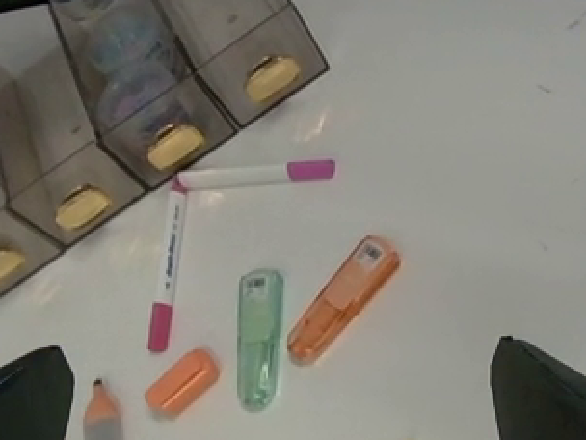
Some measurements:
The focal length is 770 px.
Prompt: How far away from the viewer does the point at <62, 168> sit?
A) 25.0 centimeters
B) 51.6 centimeters
Response: B

Prompt: How far away from the viewer does the point at <207, 375> sit?
A) 45.1 centimeters
B) 25.6 centimeters
Response: A

Prompt: How far away from the viewer does the point at <563, 18> sit?
A) 97.8 centimeters
B) 48.3 centimeters
C) 23.8 centimeters
D) 198.2 centimeters
Response: B

Prompt: How far away from the viewer does the point at <241, 112> sit?
A) 26.3 centimeters
B) 12.8 centimeters
C) 54.1 centimeters
D) 6.2 centimeters
Response: C

